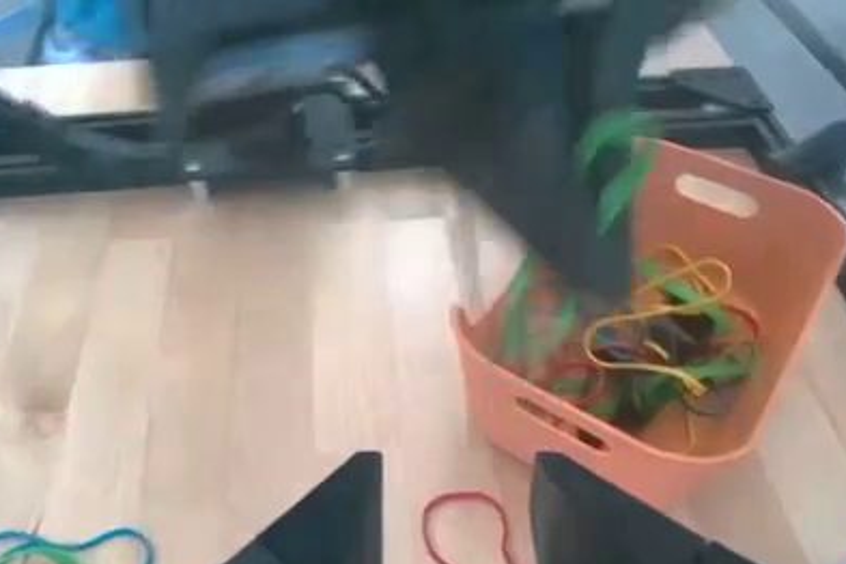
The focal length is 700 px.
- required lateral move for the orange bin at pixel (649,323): right
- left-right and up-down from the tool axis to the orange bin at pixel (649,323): 14 cm to the right / 5 cm down
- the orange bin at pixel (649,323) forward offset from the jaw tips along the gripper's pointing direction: 28 cm
